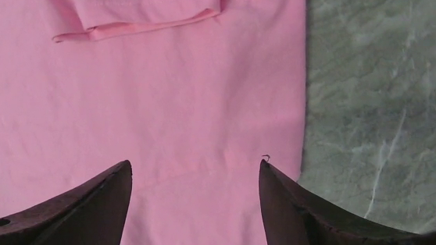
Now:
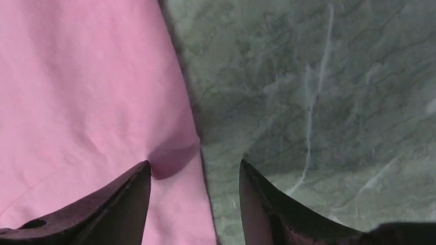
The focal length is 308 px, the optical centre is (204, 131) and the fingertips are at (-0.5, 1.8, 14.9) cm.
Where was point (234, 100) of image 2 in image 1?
[330, 152]
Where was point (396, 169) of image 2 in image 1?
[433, 227]
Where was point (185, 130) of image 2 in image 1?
[292, 164]
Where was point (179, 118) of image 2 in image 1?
[293, 153]
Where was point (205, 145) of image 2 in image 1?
[301, 179]
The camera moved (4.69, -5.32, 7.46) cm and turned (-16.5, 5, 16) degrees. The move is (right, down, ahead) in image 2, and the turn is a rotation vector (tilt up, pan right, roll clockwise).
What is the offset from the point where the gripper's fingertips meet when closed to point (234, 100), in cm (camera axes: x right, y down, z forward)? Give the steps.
Same point in image 1: (330, 152)
Lens distortion: small
Without the rotation = (330, 152) rotated by (16.5, -5, -16) degrees = (292, 31)
Parallax in y = 31 - 100 = -69 px
Pixels from centre = 31 - 131 = -100 px
Depth = (focal length × move down - pixels from centre × move ahead) / parallax = (308 × (-5.32) - (-100) × 7.46) / (-69) = (-1638.56 - (-746)) / (-69) = -892.56 / (-69) = 12.9 cm
Right of the camera = (x - centre x) × depth / focal length = (234 - 204) × 12.9 / 308 = 1.3 cm
Down from the camera = (y - centre y) × depth / focal length = (100 - 131) × 12.9 / 308 = -1.3 cm
From the fingertips = (right, down, depth) - fingertips = (1.3, -1.3, 12.9) - (-0.5, 1.8, 14.9) = (1.8, -3.1, -2.0) cm
Is that point where the fingertips would close? no
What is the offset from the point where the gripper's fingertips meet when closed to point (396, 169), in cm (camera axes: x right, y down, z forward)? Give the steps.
Same point in image 1: (433, 227)
Lens distortion: small
Without the rotation = (433, 227) rotated by (16.5, -5, -16) degrees = (395, 76)
Parallax in y = 76 - 169 = -93 px
Pixels from centre = 76 - 131 = -55 px
Depth = (focal length × move down - pixels from centre × move ahead) / parallax = (308 × (-5.32) - (-55) × 7.46) / (-93) = (-1638.56 - (-410.3)) / (-93) = -1228.26 / (-93) = 13.2 cm
Right of the camera = (x - centre x) × depth / focal length = (396 - 204) × 13.2 / 308 = 8.2 cm
Down from the camera = (y - centre y) × depth / focal length = (169 - 131) × 13.2 / 308 = 1.6 cm
From the fingertips = (right, down, depth) - fingertips = (8.2, 1.6, 13.2) - (-0.5, 1.8, 14.9) = (8.7, -0.2, -1.7) cm
Is that point where the fingertips would close? no
